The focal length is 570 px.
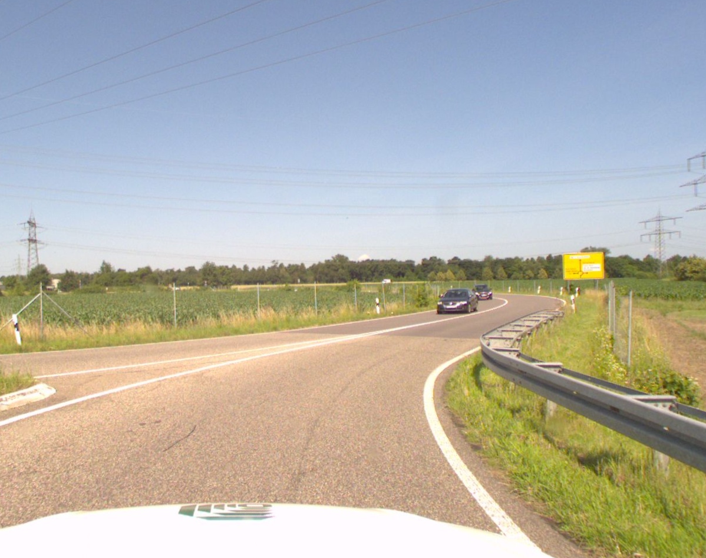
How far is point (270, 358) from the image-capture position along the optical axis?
12829 millimetres

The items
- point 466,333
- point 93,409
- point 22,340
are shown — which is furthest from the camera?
point 466,333

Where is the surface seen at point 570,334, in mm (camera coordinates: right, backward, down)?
(6355, -19785, 1717)

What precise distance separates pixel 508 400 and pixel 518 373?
121 cm

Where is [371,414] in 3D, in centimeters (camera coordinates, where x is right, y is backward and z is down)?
(16, -746, 169)

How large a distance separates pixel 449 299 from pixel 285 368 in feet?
81.8

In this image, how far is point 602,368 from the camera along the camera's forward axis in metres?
11.5

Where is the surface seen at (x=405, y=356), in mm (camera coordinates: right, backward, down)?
(1068, -14032, 1791)

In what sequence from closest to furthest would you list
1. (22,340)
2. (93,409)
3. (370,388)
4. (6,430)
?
(6,430) < (93,409) < (370,388) < (22,340)

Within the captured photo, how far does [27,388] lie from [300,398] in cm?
394

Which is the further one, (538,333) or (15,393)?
(538,333)

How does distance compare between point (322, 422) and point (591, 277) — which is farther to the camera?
point (591, 277)

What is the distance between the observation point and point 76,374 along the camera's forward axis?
9.97 metres

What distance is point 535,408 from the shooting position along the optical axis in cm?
755

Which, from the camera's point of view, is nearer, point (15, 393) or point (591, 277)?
point (15, 393)

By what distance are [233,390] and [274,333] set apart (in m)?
12.3

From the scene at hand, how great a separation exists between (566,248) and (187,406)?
6193 cm

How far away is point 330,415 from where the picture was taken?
7123 mm

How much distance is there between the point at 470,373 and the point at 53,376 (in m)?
7.40

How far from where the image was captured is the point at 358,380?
997 centimetres

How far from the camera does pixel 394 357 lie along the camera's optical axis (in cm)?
1358

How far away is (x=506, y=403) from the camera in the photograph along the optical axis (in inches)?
313

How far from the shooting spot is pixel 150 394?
8042mm
